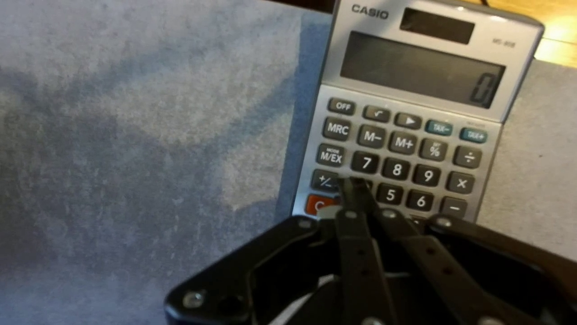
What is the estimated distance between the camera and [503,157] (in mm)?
196

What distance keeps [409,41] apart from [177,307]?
15.7 cm

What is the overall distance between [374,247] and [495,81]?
0.13 meters

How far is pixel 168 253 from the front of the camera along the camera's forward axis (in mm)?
193

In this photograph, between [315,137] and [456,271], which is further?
[315,137]

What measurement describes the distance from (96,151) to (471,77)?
0.682ft

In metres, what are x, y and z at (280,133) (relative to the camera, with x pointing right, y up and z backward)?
(-0.006, 0.018, -0.190)

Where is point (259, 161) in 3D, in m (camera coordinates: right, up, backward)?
(-0.018, 0.002, -0.190)

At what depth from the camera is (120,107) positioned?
0.19 m

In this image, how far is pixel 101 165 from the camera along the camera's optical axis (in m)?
0.19

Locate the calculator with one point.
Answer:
(414, 92)

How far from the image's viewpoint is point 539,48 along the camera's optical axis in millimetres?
191

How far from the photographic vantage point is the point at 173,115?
0.613 ft

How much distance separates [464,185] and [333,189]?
0.236 ft

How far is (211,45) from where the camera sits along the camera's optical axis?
185mm

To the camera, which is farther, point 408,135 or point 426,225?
point 408,135

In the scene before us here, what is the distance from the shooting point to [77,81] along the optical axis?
0.18m
